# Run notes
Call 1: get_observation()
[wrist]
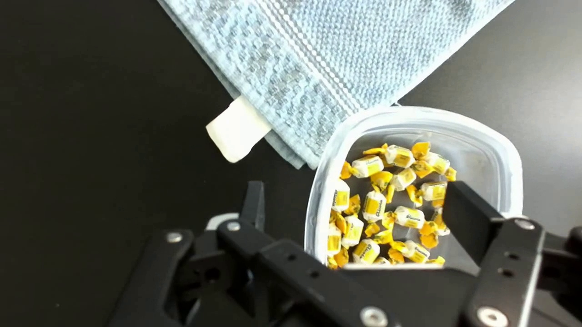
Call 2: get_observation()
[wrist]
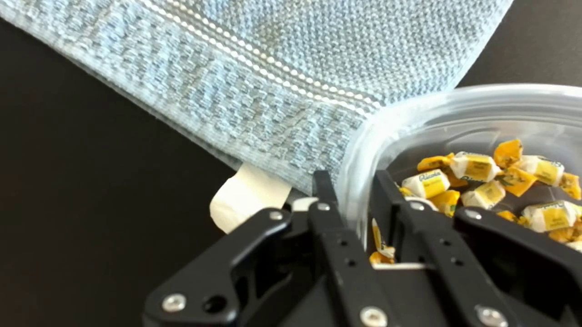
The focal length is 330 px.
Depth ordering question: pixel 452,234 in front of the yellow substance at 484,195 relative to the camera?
Yes
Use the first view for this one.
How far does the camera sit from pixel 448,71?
0.297 meters
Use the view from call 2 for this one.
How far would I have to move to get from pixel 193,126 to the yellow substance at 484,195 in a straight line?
0.172 meters
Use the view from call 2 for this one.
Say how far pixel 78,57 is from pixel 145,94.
0.048 meters
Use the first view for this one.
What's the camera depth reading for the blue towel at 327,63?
0.266 meters
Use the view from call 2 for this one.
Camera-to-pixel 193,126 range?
0.204 meters
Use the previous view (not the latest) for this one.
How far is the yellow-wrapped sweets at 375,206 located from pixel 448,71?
0.139 meters
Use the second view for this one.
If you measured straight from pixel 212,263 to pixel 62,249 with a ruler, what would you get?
0.158 meters
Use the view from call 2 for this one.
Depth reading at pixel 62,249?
0.202 meters
